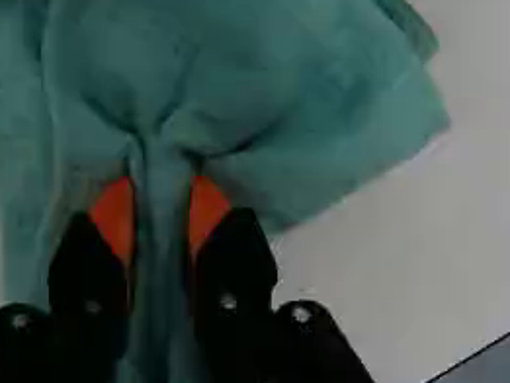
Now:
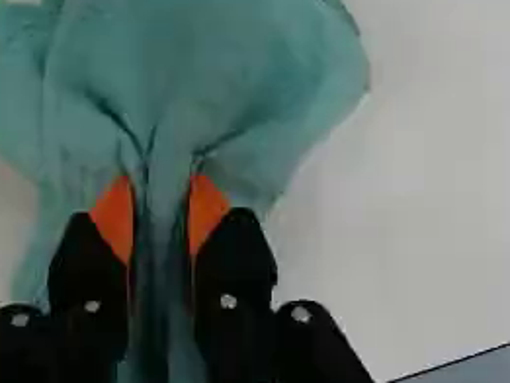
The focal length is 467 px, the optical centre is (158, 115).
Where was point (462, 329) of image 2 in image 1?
out of view
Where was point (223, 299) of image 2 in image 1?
on the gripper
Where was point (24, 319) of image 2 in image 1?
on the gripper
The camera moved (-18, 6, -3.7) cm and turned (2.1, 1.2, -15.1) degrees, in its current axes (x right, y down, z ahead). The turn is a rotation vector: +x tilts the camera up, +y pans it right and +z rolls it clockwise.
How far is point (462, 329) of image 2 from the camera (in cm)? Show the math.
Same point in image 1: out of view, so can't triangulate
Depth ≈ 25.7 cm
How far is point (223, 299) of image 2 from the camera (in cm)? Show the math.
Same point in image 1: it moves with the camera, so can't triangulate
Depth ≈ 12.8 cm
